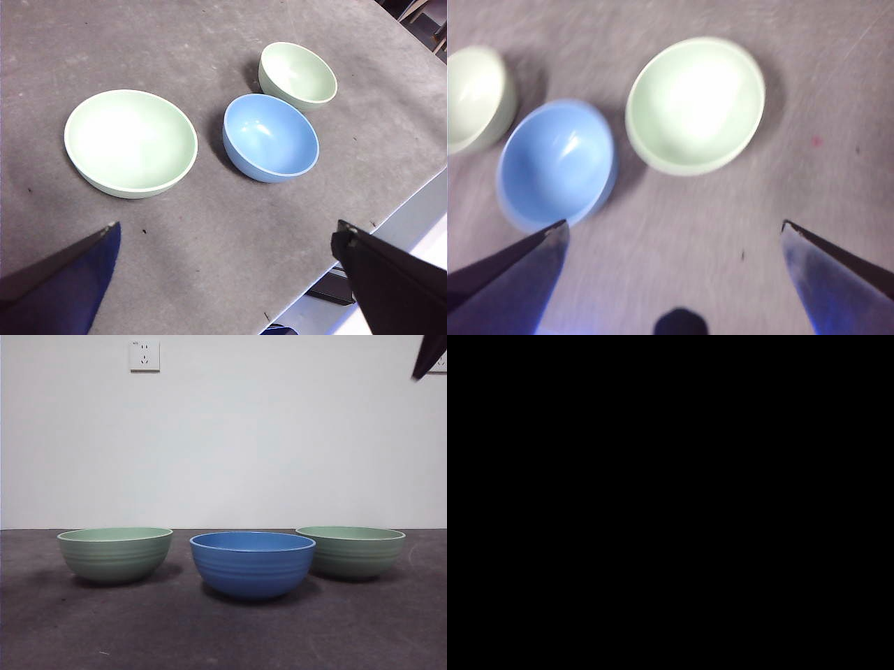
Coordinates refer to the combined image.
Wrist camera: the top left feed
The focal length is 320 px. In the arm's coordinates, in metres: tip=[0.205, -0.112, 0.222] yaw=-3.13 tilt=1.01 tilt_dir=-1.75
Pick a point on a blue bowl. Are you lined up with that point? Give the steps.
Blue bowl: pixel (272, 137)
Going straight down, the gripper lands at: (162, 327)
Offset right in the image ≈ 0.130 m
Offset up in the image ≈ 0.264 m
Image right, in the arm's axes = (cos(yaw), sin(yaw)) = (cos(-3.13), sin(-3.13)) = (-1.000, -0.012)
Image up, in the arm's axes = (-sin(yaw), cos(yaw)) = (0.012, -1.000)
Move = offset right × image right + offset up × image up = 0.130 × (-1.000, -0.012) + 0.264 × (0.012, -1.000) = (-0.127, -0.266) m
Target = tip + move = (0.205, -0.112) + (-0.127, -0.266) = (0.078, -0.378) m
Length of the move = √((-0.127)² + (-0.266)²) = 0.295 m
Lined up (within 0.02 m)? 0.295 ≥ 0.02, so no
